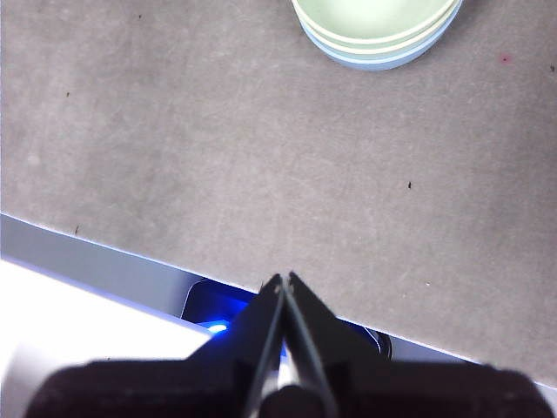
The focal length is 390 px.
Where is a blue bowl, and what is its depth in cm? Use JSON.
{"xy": [399, 58], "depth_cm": 30.8}
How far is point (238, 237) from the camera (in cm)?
38.3
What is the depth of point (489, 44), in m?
0.34
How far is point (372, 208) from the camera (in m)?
0.35
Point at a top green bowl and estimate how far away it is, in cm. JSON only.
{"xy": [368, 22], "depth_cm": 37.1}
